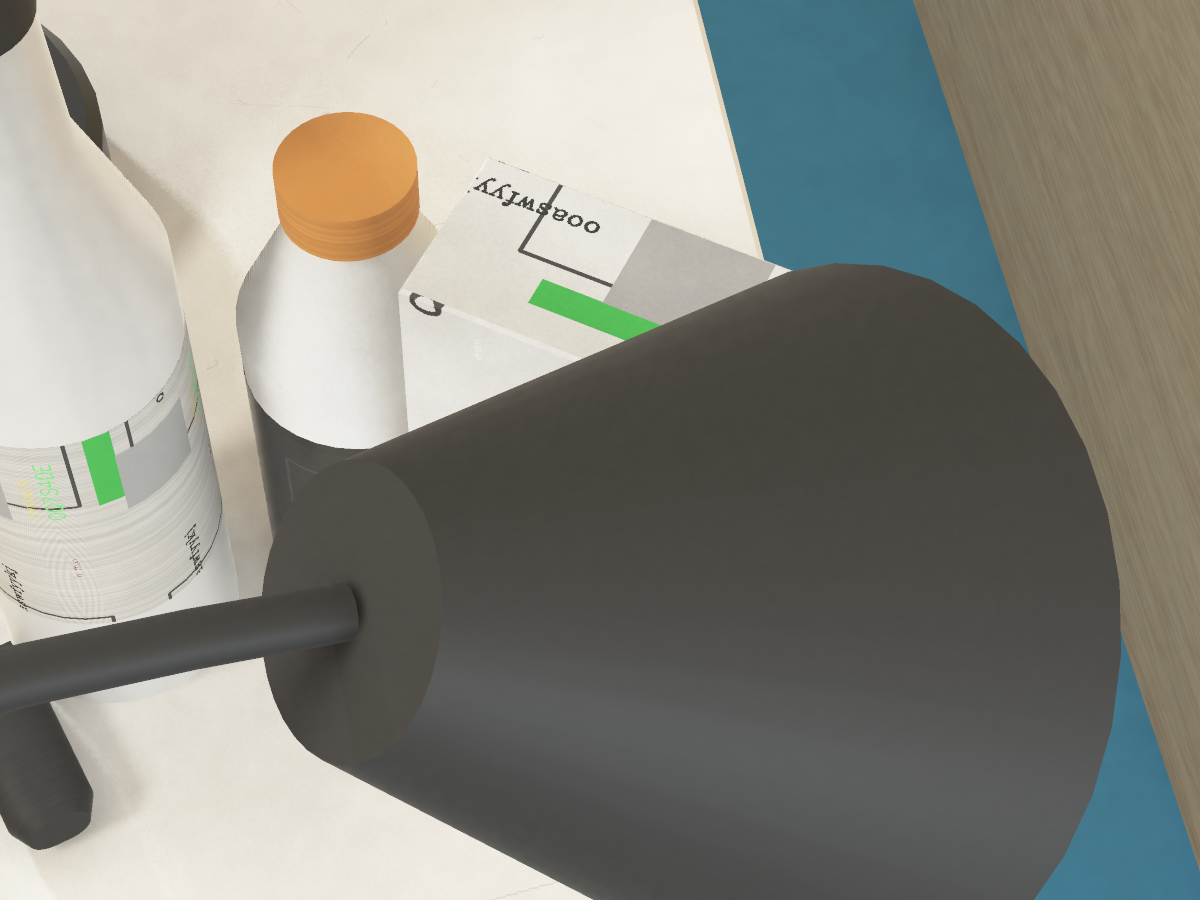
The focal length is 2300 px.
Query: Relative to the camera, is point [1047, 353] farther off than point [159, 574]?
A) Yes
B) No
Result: A
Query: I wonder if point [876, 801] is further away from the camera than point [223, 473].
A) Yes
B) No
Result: B
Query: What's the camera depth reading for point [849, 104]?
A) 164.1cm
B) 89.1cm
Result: A
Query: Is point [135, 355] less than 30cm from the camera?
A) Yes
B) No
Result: B
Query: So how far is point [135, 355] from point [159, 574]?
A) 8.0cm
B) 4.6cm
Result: A
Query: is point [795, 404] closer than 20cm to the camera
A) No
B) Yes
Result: A
